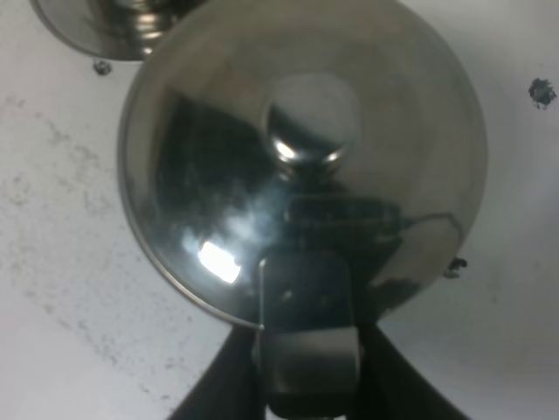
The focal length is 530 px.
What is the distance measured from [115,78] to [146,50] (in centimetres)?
1.9

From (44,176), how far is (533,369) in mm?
183

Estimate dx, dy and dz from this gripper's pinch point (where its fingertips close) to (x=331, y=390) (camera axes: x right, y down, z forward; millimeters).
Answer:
(6, 2, -24)

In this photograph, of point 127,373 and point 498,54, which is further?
point 498,54

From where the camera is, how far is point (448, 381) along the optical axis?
0.620ft

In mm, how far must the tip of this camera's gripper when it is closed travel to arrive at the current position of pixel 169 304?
91

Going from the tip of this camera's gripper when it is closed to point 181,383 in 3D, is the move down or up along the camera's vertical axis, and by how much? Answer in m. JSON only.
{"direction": "down", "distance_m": 0.033}

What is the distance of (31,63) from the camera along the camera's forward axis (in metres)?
0.214

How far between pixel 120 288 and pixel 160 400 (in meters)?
0.043

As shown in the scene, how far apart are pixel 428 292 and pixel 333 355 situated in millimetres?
106

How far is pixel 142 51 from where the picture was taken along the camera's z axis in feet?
0.660

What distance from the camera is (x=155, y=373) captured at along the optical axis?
0.197 m

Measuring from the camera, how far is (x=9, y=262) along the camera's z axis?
0.207 metres

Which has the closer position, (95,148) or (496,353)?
(496,353)

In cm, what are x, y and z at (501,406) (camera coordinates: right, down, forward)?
(4.2, 3.8, 10.3)

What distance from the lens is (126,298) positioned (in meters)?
0.201

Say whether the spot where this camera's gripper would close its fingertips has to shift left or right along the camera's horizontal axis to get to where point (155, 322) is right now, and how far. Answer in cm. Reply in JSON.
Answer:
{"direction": "left", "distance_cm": 5.0}

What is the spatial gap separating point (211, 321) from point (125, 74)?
10.1 cm

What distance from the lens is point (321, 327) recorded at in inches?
3.85

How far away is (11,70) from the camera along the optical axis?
21.4 centimetres

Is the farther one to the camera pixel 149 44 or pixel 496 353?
pixel 149 44

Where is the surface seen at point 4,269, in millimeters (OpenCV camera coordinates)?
(-106, 22, 207)

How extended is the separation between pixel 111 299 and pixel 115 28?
3.96 inches

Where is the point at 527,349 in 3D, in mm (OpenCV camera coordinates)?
(45, 25, 98)

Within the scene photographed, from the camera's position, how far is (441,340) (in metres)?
0.191
